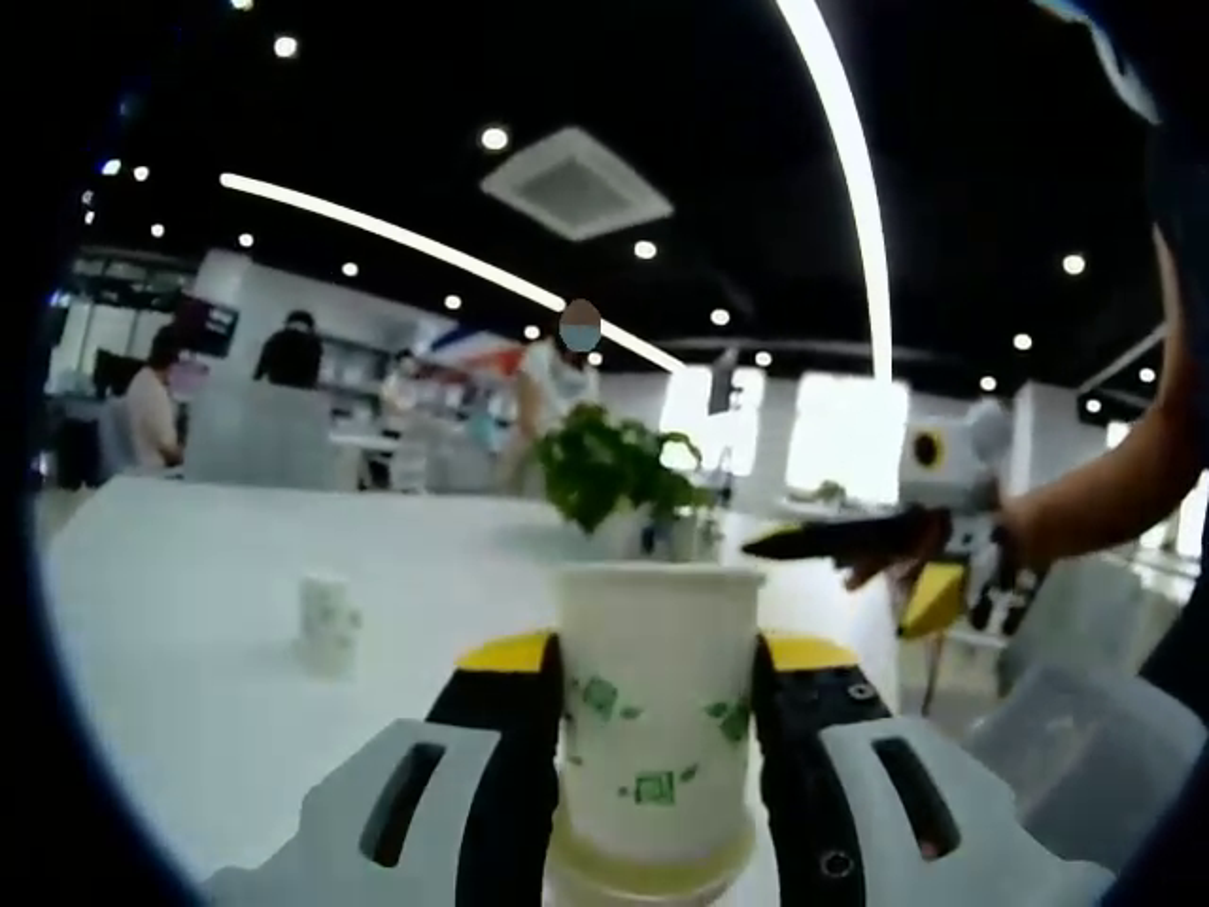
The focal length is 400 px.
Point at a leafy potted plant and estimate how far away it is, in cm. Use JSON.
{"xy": [611, 486], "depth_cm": 74.2}
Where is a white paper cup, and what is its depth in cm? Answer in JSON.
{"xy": [329, 632], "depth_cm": 22.1}
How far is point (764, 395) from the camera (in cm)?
566.3
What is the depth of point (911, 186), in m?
1.645
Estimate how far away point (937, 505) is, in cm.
22.5
